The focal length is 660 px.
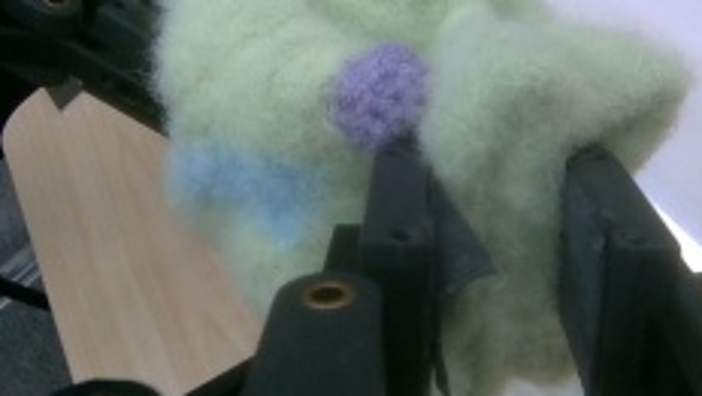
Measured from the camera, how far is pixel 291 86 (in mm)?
92

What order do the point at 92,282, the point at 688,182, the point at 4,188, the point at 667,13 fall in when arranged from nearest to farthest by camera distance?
the point at 688,182, the point at 667,13, the point at 92,282, the point at 4,188

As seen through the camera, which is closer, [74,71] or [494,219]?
[494,219]

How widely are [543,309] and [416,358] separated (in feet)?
0.092

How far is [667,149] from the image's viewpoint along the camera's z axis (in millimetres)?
234

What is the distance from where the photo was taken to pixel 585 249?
3.02 inches

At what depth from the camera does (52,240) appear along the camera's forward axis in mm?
371

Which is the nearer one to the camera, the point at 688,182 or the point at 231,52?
the point at 231,52

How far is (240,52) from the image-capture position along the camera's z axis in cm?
9.9

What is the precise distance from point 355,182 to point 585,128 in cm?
3.3

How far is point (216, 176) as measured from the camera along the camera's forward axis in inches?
3.95

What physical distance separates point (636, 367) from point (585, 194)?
0.021m

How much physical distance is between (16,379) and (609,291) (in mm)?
1401

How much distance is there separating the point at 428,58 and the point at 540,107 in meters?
0.019

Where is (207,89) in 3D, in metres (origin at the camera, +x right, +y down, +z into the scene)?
(-0.021, -0.016, 0.099)

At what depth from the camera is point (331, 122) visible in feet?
0.301

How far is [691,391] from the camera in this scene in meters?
0.064

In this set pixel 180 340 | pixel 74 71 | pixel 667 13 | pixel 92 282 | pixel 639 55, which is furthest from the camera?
pixel 92 282

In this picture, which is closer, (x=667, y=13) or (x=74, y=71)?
(x=74, y=71)

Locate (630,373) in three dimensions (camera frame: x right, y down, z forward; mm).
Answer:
(32, 20, 73)

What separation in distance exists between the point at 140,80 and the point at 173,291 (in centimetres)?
18.2

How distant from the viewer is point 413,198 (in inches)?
3.09

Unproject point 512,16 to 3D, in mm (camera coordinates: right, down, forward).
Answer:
(25, -28, 97)
